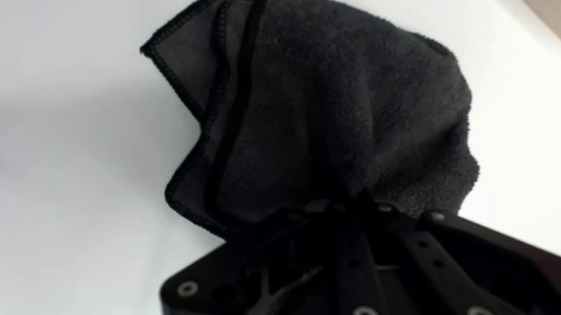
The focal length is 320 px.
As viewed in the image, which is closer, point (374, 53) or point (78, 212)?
point (374, 53)

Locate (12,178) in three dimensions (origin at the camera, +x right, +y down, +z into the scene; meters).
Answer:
(-0.143, 0.011, 0.171)

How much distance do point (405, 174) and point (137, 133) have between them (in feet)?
0.465

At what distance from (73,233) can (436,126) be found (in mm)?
198

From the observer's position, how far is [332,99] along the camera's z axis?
0.137m

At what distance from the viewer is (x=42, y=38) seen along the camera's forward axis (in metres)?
0.167

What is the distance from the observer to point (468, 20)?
0.190 metres

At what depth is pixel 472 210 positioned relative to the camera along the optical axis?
19.8cm

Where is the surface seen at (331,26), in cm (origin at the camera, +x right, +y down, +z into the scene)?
(2.2, -5.7, 14.0)

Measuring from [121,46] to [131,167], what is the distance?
6.5 centimetres

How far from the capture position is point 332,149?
140 mm

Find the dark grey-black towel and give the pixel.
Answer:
[293, 118]

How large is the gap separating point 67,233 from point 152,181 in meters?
0.054

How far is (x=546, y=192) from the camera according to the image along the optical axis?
0.665ft

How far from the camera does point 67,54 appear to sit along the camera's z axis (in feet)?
0.555

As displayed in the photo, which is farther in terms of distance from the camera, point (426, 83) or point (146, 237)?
point (146, 237)

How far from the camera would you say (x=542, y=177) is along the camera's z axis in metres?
0.202
